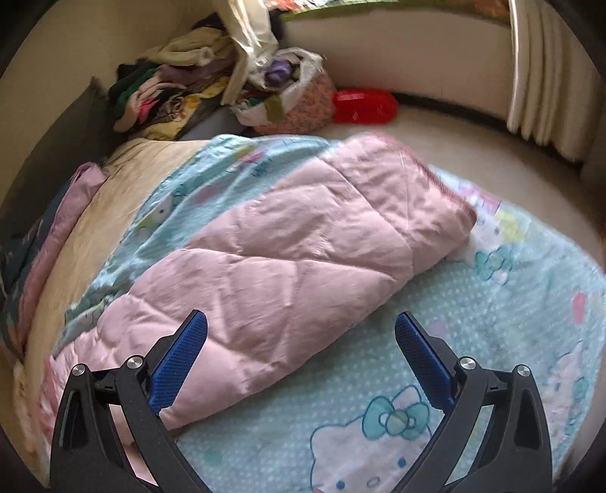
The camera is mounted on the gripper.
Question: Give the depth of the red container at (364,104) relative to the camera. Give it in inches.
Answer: Roughly 40.6 in.

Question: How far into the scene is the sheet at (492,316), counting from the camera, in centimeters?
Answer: I'd estimate 11.8 cm.

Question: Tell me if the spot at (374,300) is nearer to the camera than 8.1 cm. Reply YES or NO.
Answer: NO

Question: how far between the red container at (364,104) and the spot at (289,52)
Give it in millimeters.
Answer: Around 544 mm, point to point.

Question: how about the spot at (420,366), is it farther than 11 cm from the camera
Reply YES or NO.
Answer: NO

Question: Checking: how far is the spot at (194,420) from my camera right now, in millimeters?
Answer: 121 mm.

